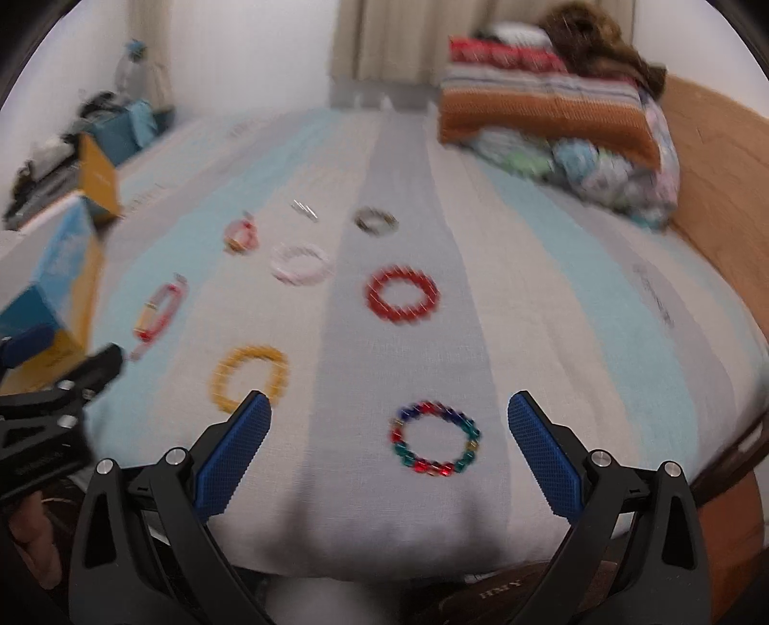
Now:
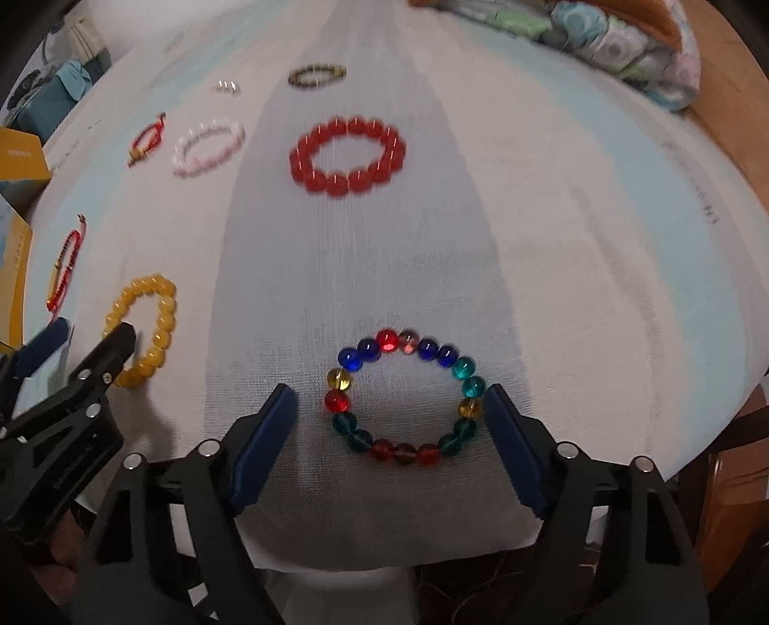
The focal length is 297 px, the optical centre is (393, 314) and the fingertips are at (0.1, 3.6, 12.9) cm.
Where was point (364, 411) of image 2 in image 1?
[412, 443]
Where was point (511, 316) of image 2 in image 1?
[497, 401]
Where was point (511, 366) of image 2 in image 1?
[497, 427]
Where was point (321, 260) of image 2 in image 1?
[388, 359]
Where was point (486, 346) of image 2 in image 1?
[482, 417]
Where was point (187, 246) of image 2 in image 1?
[294, 333]
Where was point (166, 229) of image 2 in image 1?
[274, 316]
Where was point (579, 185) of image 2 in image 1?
[553, 322]
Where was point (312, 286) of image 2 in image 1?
[382, 373]
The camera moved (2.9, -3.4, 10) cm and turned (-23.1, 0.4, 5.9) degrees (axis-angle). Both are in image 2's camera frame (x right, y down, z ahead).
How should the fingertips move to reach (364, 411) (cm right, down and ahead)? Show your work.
Same point in image 1: (412, 443)
Lens distortion: too large to triangulate
Depth by eye ≈ 11.9 cm
Right of the camera ≈ -1.2 cm
Down from the camera ≈ 4.1 cm
Offset = (right, down, depth) - fingertips = (-1.2, 4.1, 11.9) - (0.1, 3.6, 12.9) = (-1.3, 0.5, -1.0) cm
Is that point where the fingertips would close? yes
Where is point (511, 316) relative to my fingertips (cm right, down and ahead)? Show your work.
Same point in image 1: (497, 401)
Lens distortion: too large to triangulate
Depth by eye ≈ 13.6 cm
Right of the camera ≈ 5.8 cm
Down from the camera ≈ 0.1 cm
Offset = (right, down, depth) - fingertips = (5.8, 0.1, 13.6) - (0.1, 3.6, 12.9) = (5.7, -3.5, 0.7) cm
Is that point where the fingertips would close? no
